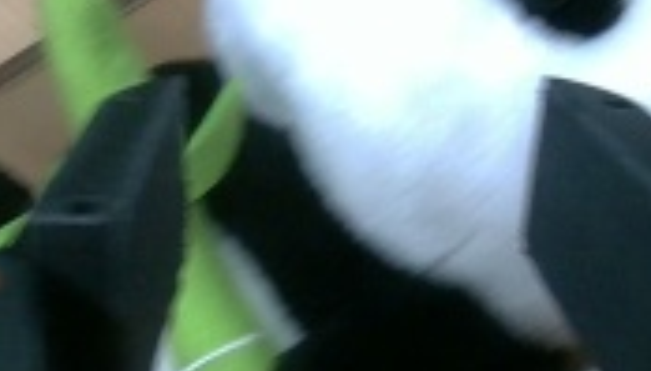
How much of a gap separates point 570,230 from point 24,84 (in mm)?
160

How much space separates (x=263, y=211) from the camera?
6.68 inches

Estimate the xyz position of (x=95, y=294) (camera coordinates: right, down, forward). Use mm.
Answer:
(-21, 10, 73)

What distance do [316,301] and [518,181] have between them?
0.04m

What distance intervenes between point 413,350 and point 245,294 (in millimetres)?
34

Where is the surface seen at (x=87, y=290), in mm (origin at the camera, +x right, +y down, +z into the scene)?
(-21, 9, 73)

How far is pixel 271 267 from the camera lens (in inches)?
6.54

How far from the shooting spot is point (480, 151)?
15.5 cm

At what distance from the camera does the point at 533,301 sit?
162 mm

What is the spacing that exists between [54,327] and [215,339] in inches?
3.47

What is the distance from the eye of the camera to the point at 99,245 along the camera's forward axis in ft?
0.23

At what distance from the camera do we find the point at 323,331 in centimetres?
15.6

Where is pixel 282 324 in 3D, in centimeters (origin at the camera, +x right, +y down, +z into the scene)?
(-0.9, 2.7, 16.2)

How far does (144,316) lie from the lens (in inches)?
3.18

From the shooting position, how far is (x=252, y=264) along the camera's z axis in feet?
0.55

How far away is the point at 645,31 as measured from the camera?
0.15 m

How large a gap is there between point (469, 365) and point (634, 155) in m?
0.08
